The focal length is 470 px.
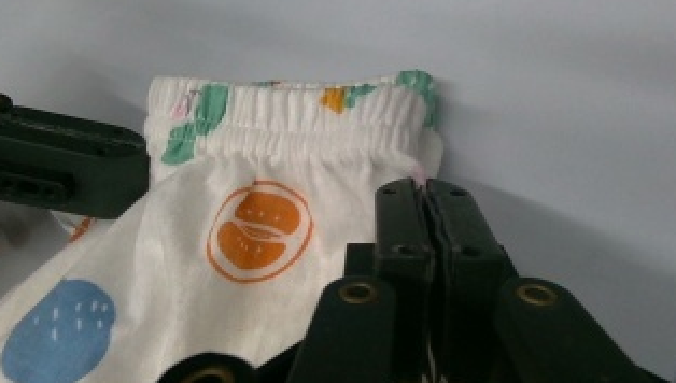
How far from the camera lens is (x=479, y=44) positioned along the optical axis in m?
0.132

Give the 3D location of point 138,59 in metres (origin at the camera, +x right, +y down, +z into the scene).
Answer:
(-0.086, -0.058, 0.208)

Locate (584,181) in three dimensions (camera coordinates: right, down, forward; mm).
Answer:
(57, -2, 103)

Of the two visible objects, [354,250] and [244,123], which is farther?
[244,123]

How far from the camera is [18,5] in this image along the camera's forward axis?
29.4 centimetres

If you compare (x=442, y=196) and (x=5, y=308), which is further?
(x=5, y=308)

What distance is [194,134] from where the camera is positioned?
4.45 inches

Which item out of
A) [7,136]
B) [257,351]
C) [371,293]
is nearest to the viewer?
[371,293]

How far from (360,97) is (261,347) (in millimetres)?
55

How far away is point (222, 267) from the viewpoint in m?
0.095

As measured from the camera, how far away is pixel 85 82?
0.724 ft

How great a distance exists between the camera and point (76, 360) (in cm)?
10.8

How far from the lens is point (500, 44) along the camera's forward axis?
0.129 meters

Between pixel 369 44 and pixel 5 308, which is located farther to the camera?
pixel 369 44

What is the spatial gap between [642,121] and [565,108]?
17 mm

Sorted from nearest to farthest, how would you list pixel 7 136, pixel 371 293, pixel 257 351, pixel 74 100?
1. pixel 371 293
2. pixel 257 351
3. pixel 7 136
4. pixel 74 100

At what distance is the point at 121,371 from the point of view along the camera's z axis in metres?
0.091

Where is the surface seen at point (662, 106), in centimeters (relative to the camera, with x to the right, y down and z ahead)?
(7.5, -2.0, 10.2)

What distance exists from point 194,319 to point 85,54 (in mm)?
191

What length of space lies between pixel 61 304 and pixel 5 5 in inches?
11.08

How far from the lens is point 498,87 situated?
0.123m

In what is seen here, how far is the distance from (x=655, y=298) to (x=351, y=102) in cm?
7.4

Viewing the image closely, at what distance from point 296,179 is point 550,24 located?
8.3 centimetres
